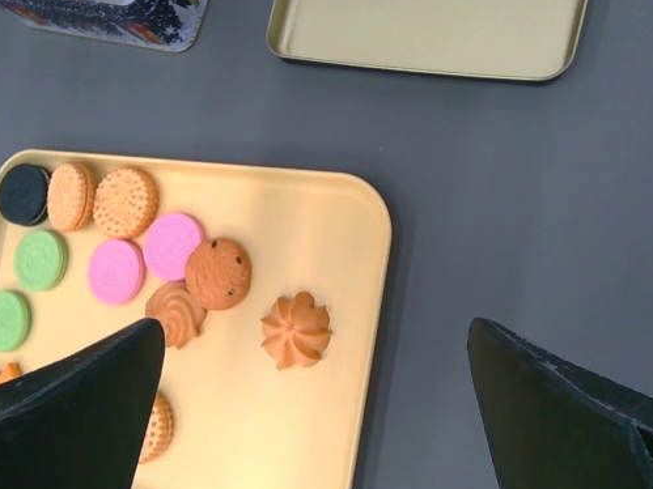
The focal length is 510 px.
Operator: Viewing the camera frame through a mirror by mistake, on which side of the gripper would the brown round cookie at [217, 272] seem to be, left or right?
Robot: Right.
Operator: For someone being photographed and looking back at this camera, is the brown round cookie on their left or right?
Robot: Right.
